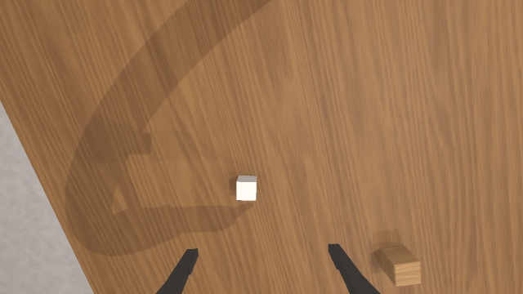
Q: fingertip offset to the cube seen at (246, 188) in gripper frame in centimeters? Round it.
2 cm left, then 1 cm up, then 11 cm forward
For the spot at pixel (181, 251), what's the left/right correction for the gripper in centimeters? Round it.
12 cm left
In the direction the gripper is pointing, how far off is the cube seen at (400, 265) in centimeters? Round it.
9 cm
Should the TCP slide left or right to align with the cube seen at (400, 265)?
right
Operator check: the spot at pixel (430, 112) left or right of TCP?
right
